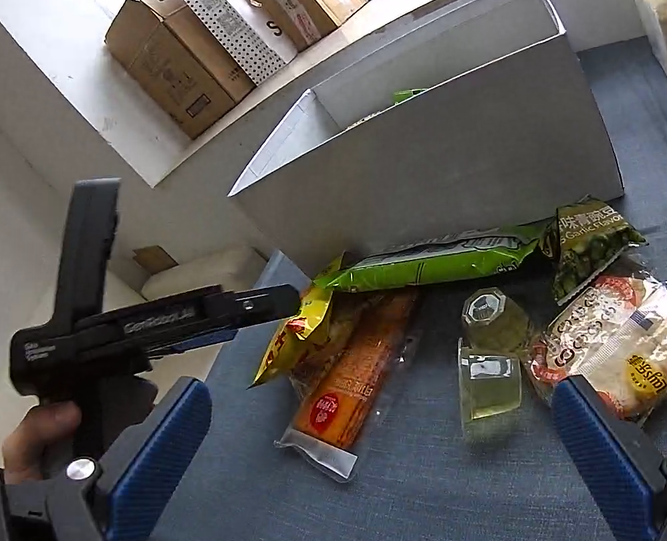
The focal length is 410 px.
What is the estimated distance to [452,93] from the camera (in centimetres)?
20.9

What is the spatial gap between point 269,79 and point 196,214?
364 millimetres

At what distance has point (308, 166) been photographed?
284 mm

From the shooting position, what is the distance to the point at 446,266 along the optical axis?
0.24 metres

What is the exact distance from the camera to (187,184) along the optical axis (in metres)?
0.87

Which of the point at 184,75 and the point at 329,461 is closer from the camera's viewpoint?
the point at 329,461

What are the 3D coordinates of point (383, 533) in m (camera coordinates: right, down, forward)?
(0.023, 0.142, 0.187)

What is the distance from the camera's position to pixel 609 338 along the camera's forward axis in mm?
158

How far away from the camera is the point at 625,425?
7.2 centimetres

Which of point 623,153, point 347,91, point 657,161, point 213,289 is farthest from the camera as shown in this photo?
point 347,91

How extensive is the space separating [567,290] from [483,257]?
53mm

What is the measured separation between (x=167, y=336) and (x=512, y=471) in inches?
6.87

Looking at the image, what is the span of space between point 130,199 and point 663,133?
1.15m

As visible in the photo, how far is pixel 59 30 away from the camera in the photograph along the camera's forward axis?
74.9 centimetres

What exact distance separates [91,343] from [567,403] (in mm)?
187

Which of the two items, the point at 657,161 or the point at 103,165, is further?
the point at 103,165

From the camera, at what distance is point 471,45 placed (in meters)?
0.35

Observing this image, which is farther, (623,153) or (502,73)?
(623,153)

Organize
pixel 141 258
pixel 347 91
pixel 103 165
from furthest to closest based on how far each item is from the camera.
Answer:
pixel 141 258 → pixel 103 165 → pixel 347 91

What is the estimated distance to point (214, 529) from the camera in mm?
264

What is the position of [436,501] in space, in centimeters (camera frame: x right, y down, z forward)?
(5.0, 11.9, 18.3)

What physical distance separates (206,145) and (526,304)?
68.5 centimetres

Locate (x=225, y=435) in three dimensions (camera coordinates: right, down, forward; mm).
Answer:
(-98, 144, 334)
